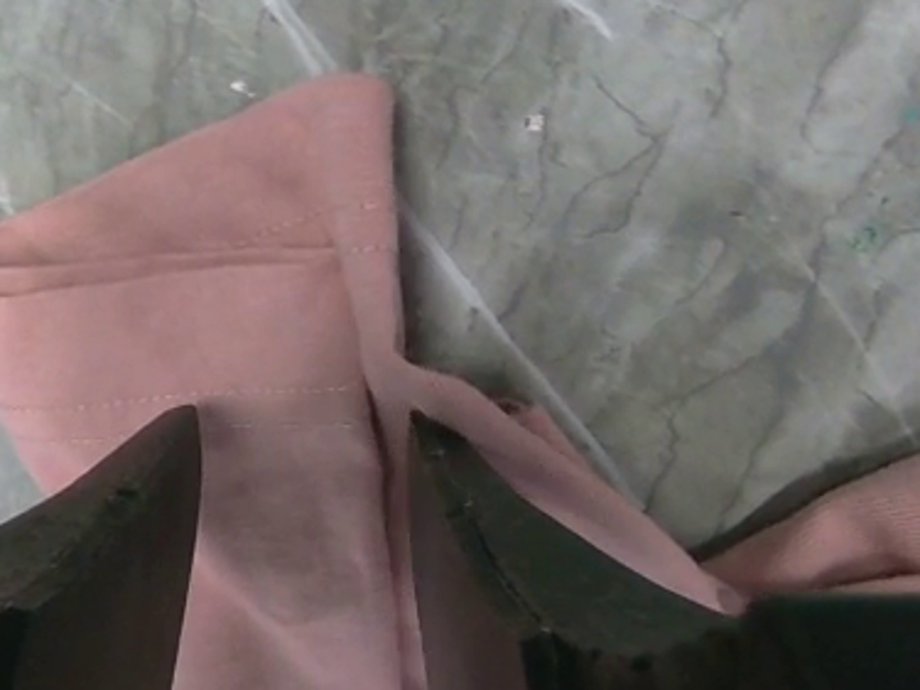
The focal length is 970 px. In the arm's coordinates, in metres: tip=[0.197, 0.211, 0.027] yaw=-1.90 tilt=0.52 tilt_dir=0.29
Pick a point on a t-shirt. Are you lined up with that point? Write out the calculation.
T-shirt: at (268, 293)
Spot straight below the gripper: (310, 414)
Offset right in the picture ≈ -0.007 m
Offset up in the picture ≈ 0.019 m
Picture right, in the arm's axes = (cos(yaw), sin(yaw)) = (cos(-1.90), sin(-1.90)) = (-0.323, -0.946)
Picture up, in the arm's axes = (-sin(yaw), cos(yaw)) = (0.946, -0.323)
Move = offset right × picture right + offset up × picture up = -0.007 × (-0.323, -0.946) + 0.019 × (0.946, -0.323) = (0.020, 0.000) m
Target = tip + move = (0.197, 0.211) + (0.020, 0.000) = (0.217, 0.211) m
Distance to move = √(0.020² + 0.000²) = 0.02000 m
Lined up (within 0.02 m)? 0.02000 ≥ 0.02, so no
